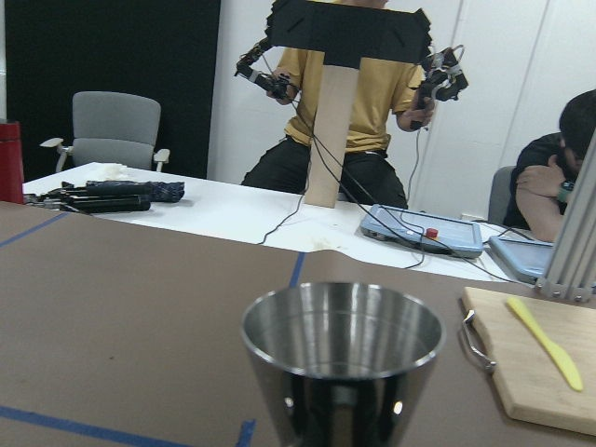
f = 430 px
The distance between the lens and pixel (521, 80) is 230.2 cm.
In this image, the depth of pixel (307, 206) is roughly 127.4 cm.
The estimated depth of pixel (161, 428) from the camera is 33.8 cm.
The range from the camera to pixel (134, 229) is 69.6 cm.
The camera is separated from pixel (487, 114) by 237.4 cm.
